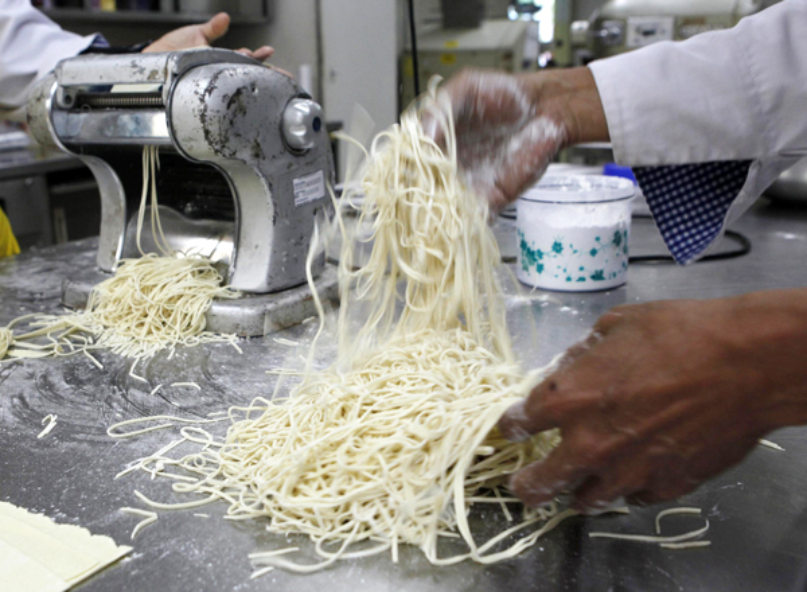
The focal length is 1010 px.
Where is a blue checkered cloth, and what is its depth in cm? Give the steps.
Pixel: (692, 202)
Edge pixels: (661, 232), (749, 160)
Size in the image = sqrt((749 - 661)^2 + (232 - 160)^2) = 114 px
Physical size: about 11.3 cm
Distance = focal length * physical size / size in the image = 1010 * 11.3 / 114 = 100.1 cm
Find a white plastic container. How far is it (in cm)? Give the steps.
Pixel: (574, 233)
Edge pixels: (531, 285), (619, 178)
Size in the image = sqrt((619 - 531)^2 + (285 - 178)^2) = 139 px
Physical size: about 15.8 cm
Distance = focal length * physical size / size in the image = 1010 * 15.8 / 139 = 114.8 cm
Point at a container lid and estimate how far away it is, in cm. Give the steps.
Pixel: (580, 189)
Edge pixels: (519, 197), (635, 187)
Size in the image = sqrt((635 - 519)^2 + (197 - 187)^2) = 116 px
Physical size: about 13.5 cm
Distance = focal length * physical size / size in the image = 1010 * 13.5 / 116 = 117.5 cm
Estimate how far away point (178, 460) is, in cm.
82.3
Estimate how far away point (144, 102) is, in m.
1.058
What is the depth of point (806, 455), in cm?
81.5
